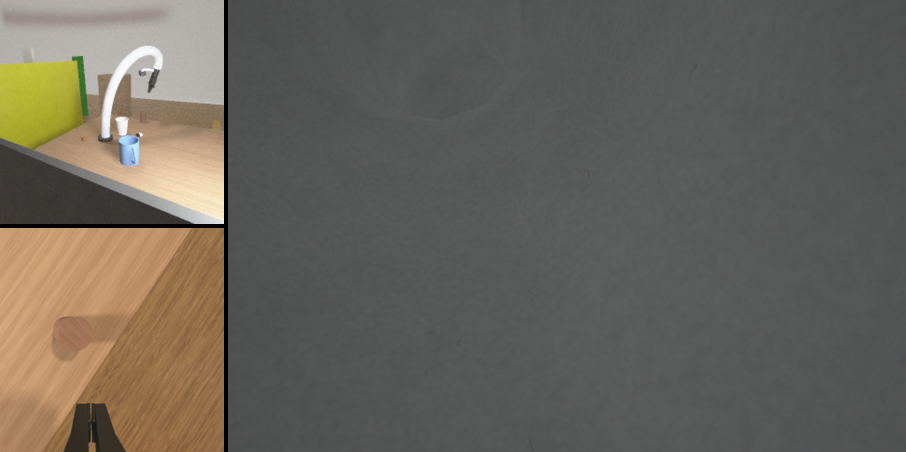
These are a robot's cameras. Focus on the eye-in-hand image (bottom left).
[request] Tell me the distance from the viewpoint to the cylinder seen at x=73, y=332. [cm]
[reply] 27.0 cm
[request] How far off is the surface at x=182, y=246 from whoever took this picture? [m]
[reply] 1.369 m
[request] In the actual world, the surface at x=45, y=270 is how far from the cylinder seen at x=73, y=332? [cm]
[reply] 11.7 cm
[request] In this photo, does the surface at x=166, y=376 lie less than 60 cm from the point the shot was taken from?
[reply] no
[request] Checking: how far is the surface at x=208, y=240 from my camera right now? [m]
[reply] 1.417 m
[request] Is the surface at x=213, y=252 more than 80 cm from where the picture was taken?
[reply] yes
